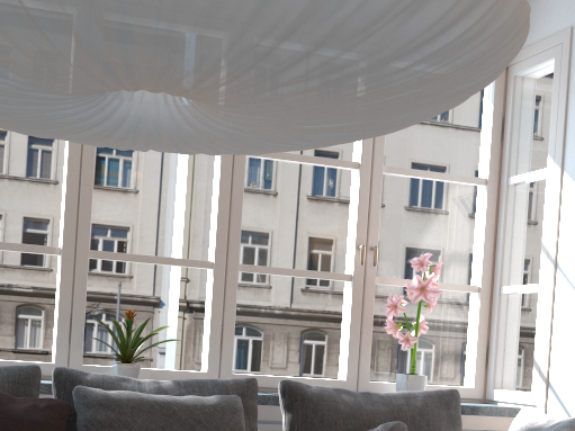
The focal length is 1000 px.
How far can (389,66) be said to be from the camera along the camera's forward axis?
178 cm

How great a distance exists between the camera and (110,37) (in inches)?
63.5

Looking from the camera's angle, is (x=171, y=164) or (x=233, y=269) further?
(x=171, y=164)

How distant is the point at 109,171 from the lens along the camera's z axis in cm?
5828

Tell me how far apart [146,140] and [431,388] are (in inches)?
115

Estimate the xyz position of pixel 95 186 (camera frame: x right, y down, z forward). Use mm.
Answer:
(-11206, -1706, 58187)

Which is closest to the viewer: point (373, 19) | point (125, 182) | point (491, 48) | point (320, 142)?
point (373, 19)

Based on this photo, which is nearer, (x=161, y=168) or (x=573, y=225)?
(x=573, y=225)

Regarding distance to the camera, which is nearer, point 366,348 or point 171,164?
point 366,348

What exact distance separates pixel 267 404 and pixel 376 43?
2738mm

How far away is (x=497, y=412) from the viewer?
15.1 feet

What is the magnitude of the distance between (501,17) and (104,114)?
84cm

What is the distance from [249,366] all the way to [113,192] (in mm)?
13174

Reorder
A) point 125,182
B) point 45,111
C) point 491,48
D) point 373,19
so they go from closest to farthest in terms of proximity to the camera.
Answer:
point 373,19 < point 491,48 < point 45,111 < point 125,182

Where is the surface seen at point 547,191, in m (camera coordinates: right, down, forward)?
(1.18, -0.10, 4.70)

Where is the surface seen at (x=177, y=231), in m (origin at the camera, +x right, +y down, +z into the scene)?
(-3.16, 0.45, 28.62)

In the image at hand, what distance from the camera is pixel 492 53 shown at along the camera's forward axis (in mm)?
1883

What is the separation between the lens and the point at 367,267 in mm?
4780

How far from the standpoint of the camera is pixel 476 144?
54.7m

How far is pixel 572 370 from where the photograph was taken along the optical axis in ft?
14.3

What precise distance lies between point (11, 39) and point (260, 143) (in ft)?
2.39

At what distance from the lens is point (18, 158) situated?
58267mm

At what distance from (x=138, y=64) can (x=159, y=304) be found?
56080 mm
